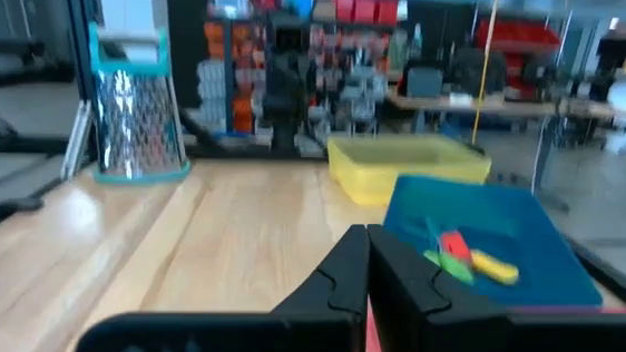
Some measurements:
(1) Which is farther out, the spot at pixel 525,35 or the spot at pixel 316,214? Answer in a sentence.
Solution: I think the spot at pixel 525,35.
(2) Is the spot at pixel 160,209 nearer the camera than the spot at pixel 362,89 is?
Solution: Yes
(3) Which one's nearer, the spot at pixel 368,95 or the spot at pixel 378,178? Tell me briefly.
Solution: Looks like the spot at pixel 378,178.
